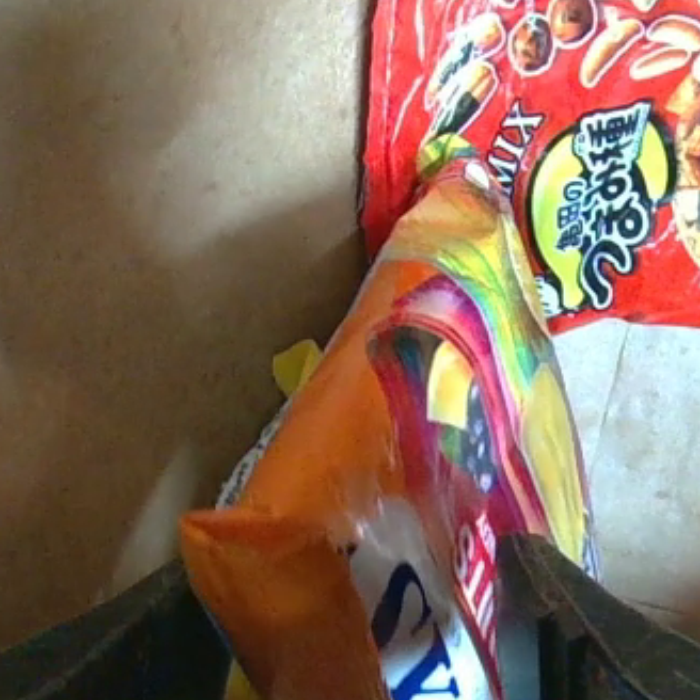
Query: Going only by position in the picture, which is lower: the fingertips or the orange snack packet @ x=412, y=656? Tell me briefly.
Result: In the picture, the orange snack packet @ x=412, y=656 appears lower than the fingertips.
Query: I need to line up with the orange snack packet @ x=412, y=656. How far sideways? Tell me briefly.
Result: Something like 0.8 cm right.
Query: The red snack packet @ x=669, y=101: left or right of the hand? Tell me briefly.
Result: I'm going with right.
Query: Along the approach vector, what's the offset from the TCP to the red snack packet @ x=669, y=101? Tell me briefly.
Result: Around 10.0 cm forward.
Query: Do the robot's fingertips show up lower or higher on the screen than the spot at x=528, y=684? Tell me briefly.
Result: The robot's fingertips are higher in the image.
